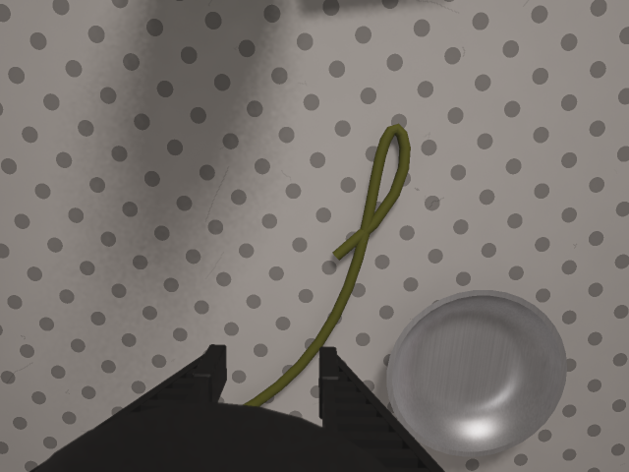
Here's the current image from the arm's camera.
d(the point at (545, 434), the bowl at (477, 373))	6 centimetres
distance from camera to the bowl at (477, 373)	24 centimetres
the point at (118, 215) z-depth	22 centimetres
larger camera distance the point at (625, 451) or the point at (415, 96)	the point at (625, 451)
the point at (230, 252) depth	23 centimetres
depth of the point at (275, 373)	24 centimetres
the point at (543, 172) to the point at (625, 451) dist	18 centimetres
